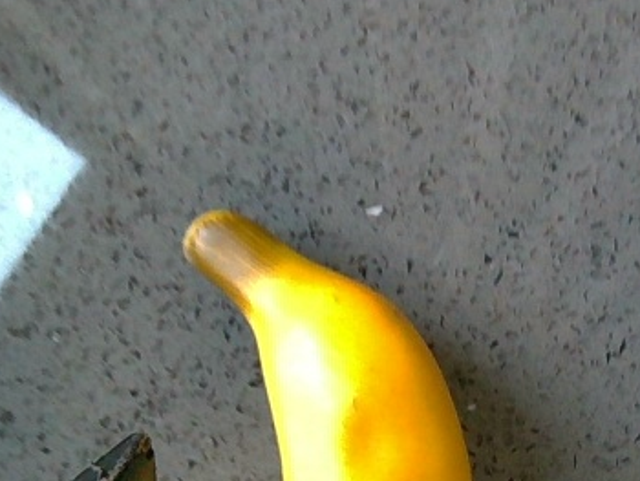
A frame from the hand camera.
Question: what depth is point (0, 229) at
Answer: About 19.9 cm

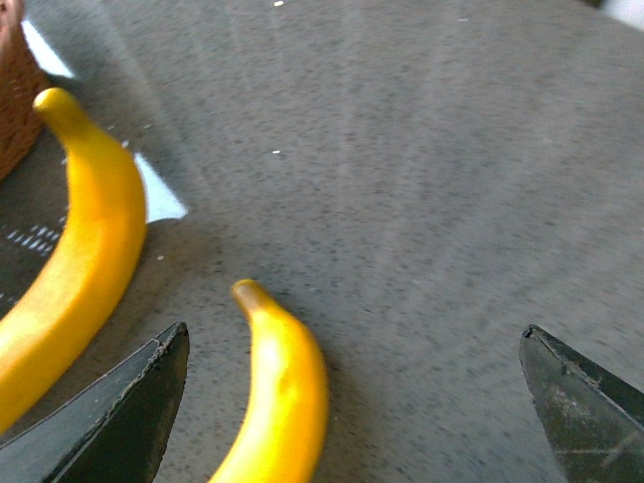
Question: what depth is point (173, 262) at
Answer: About 25.3 cm

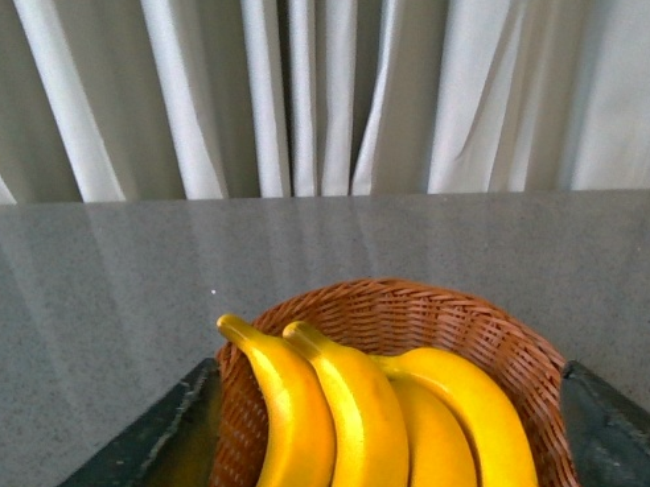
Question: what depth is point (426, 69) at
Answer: About 60.7 cm

